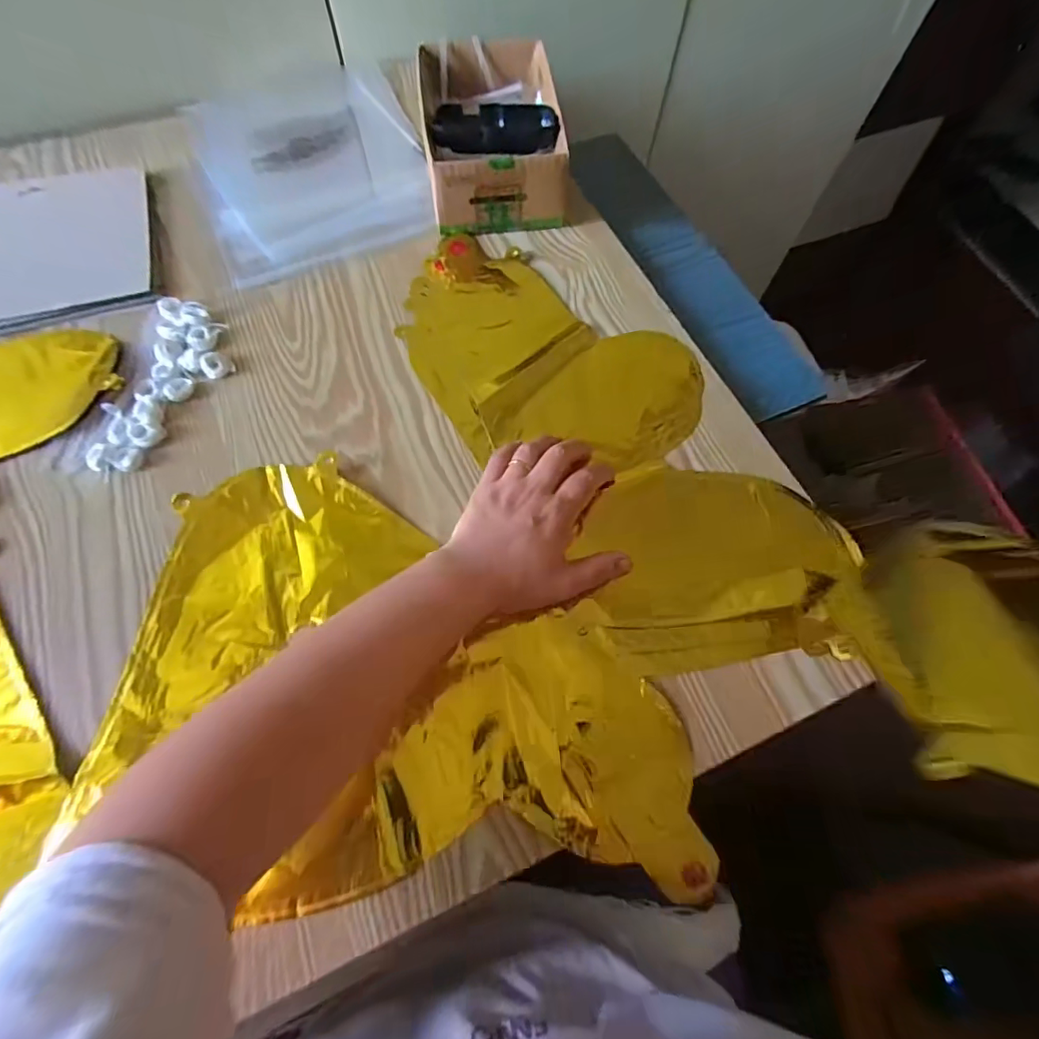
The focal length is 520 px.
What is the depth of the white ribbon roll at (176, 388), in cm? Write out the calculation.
Edges: (161, 390), (195, 390)
Real span ~ 2.7 cm
Apparent span = 195 - 161 = 34 px
Distance from the camera = focal length * real span / apparent span = 520 * 2.7 / 34 = 41.3 cm
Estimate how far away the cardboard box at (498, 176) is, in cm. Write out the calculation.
Edges: (492, 40), (492, 233)
Real span ~ 19.0 cm
Apparent span = 233 - 40 = 193 px
Distance from the camera = focal length * real span / apparent span = 520 * 19.0 / 193 = 51.2 cm
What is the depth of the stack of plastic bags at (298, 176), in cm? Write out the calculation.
Edges: (205, 202), (417, 136)
Real span ~ 23.8 cm
Apparent span = sqrt((417 - 205)**2 + (202 - 136)**2) = 222 px
Distance from the camera = focal length * real span / apparent span = 520 * 23.8 / 222 = 55.7 cm
